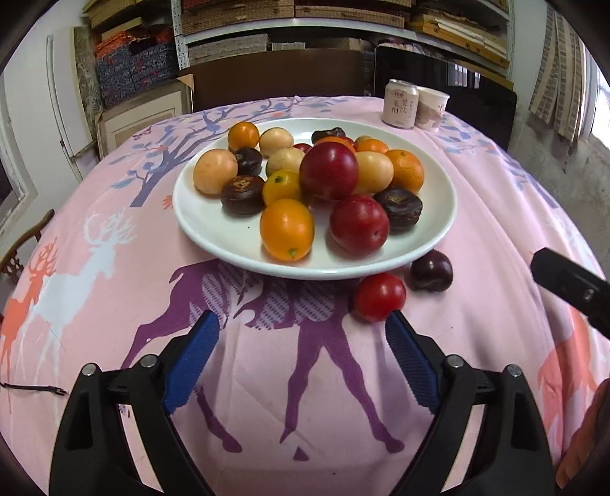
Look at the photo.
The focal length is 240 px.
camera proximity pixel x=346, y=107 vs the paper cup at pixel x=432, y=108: paper cup at pixel x=432, y=108
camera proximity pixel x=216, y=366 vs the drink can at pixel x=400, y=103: pixel x=216, y=366
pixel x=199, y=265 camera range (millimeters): 168
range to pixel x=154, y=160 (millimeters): 308
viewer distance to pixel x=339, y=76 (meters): 0.872
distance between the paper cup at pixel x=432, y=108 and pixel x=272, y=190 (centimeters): 39.3
